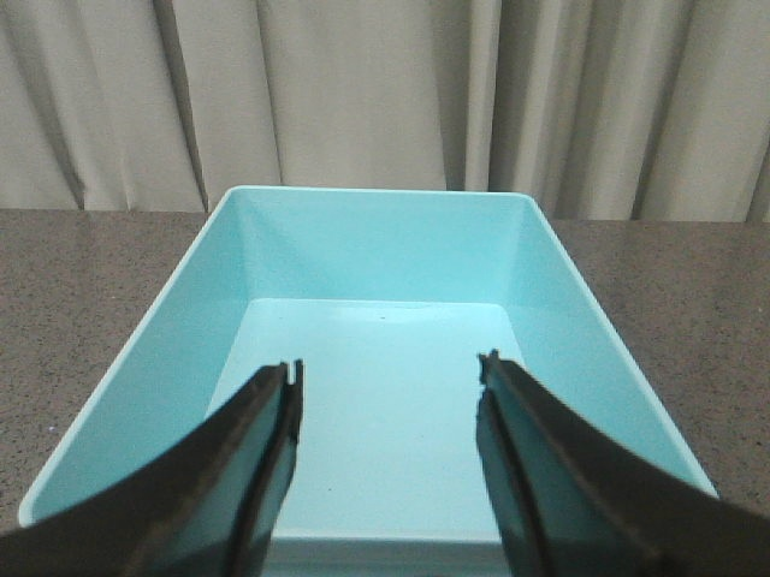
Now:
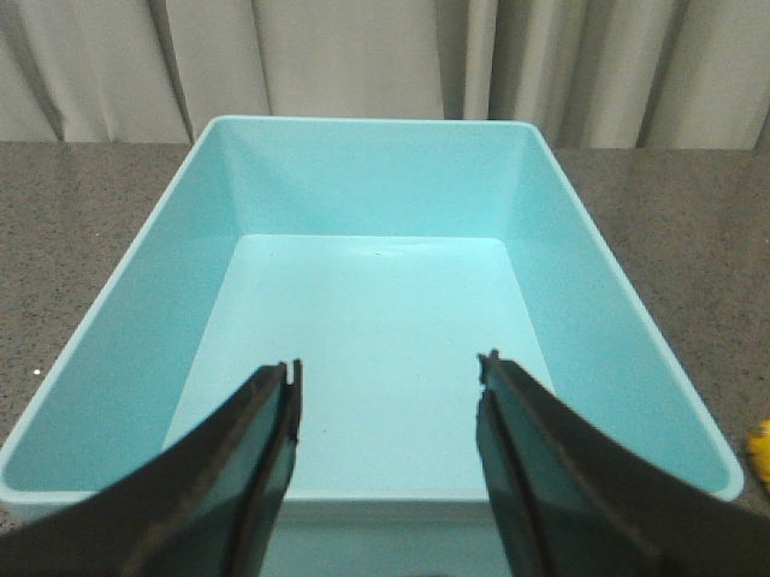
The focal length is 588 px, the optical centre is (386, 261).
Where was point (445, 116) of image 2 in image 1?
[447, 187]
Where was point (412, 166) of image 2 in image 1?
[416, 234]
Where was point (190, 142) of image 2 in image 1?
[205, 211]
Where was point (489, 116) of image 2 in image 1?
[488, 188]
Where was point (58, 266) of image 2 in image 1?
[75, 327]
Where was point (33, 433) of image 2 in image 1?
[57, 479]
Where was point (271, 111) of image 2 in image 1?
[283, 181]
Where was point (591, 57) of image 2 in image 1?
[585, 135]
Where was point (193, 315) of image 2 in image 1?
[204, 374]
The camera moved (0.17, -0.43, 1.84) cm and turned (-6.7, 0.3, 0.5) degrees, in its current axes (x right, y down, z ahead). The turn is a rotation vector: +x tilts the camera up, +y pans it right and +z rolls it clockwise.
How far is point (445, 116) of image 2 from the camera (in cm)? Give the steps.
In image 1: (447, 187)
Lens distortion: small
Without the rotation = (447, 187) rotated by (6.7, -0.3, -0.5) degrees = (444, 115)
Shift in x = 444 - 445 = -1 px, too small to triangulate
Depth by eye ≈ 64.4 cm
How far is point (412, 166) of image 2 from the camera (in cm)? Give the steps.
In image 1: (416, 234)
Lens distortion: small
Without the rotation = (416, 234) rotated by (6.7, -0.3, -0.5) degrees = (413, 164)
Shift in y = 164 - 166 = -2 px, too small to triangulate
Depth by eye ≈ 45.4 cm
